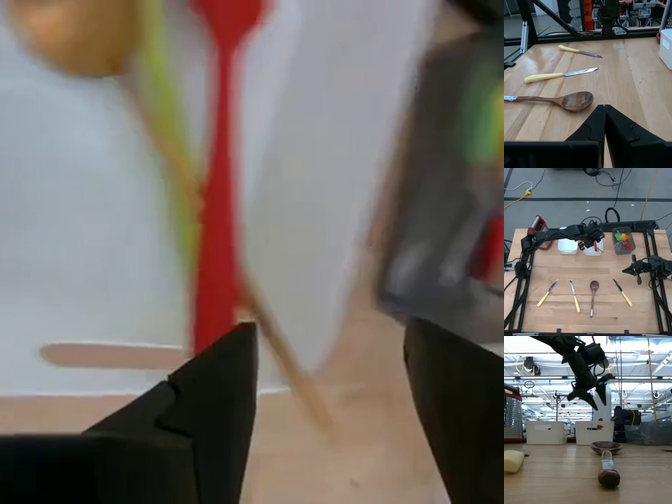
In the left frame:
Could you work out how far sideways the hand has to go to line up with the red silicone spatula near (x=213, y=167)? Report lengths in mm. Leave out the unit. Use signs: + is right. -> -37
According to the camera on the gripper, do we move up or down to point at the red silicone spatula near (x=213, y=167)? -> up
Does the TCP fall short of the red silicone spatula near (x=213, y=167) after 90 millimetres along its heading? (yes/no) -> No
